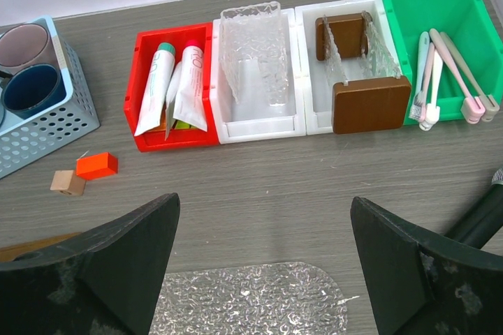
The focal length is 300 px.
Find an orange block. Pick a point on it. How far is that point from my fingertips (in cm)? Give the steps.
Where the fingertips would meet: pixel (262, 202), depth ≈ 14.9 cm
Orange block: pixel (97, 167), depth ≈ 43.9 cm
Ahead = object depth − fingertip depth = 43.9 − 14.9 = 29.0 cm
Right of the fingertips ≈ -24.7 cm
Down from the fingertips ≈ -1.9 cm
Straight-line distance = √(ahead² + right² + down²) = √(29.0² + (-24.7)² + (-1.9)²) = 38.1 cm
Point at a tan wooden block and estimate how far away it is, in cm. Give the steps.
Location: (68, 184)
Edge pixels: (65, 194), (72, 170)
Apparent size = √((72 − 65)² + (194 − 170)²) = 25 px
Real size ≈ 3.5 cm
Depth = focal length × real size / apparent size = 300 × 3.5 / 25 = 42.0 cm
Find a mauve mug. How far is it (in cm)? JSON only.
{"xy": [23, 49], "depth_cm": 48.1}
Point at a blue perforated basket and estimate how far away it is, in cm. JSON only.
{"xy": [26, 139], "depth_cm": 44.4}
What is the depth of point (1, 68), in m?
0.465
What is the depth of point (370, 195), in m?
0.391
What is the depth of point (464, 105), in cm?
36.7
